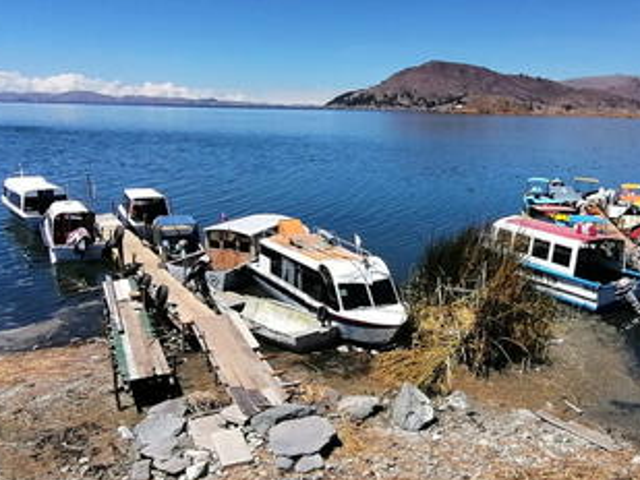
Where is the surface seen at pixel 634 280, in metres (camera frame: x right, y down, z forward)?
(12.92, 1.69, 22.52)

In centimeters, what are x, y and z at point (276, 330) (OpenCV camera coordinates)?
(-131, 295, 1976)

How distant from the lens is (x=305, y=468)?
465 inches

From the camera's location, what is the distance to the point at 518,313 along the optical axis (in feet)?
59.0

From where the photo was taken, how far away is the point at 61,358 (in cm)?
1929

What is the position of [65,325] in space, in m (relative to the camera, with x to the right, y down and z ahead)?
(-9.12, 3.11, 23.07)

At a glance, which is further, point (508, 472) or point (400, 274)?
point (400, 274)

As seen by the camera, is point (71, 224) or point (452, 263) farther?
point (71, 224)

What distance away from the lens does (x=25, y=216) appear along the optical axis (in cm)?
3654

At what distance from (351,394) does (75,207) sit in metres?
21.7

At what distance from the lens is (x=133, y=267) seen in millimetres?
26346

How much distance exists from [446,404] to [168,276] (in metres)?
15.6

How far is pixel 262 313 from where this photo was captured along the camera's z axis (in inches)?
841

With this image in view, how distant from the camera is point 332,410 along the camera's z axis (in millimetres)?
14702

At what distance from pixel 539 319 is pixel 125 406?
1240 centimetres

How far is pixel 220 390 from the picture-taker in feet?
53.7

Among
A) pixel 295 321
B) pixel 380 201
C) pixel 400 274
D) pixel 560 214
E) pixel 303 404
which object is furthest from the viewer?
pixel 380 201

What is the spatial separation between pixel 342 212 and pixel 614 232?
2206cm

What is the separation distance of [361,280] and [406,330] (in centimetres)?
222

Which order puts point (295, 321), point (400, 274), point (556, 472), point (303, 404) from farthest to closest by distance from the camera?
point (400, 274), point (295, 321), point (303, 404), point (556, 472)

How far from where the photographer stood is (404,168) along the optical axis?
70.2 metres

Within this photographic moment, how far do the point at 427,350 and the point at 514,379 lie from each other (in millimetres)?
2718

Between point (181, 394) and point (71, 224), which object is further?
point (71, 224)
